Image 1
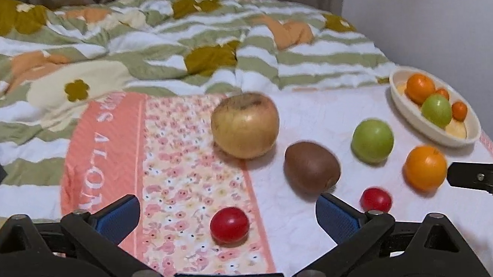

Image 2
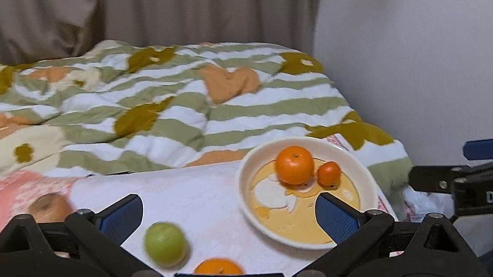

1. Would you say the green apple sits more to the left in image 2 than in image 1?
yes
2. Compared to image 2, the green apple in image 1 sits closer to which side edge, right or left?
right
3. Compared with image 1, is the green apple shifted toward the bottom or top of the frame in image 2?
bottom
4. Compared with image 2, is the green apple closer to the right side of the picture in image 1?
yes
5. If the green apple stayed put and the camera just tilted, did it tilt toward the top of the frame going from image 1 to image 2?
yes
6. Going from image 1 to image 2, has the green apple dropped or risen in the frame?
dropped
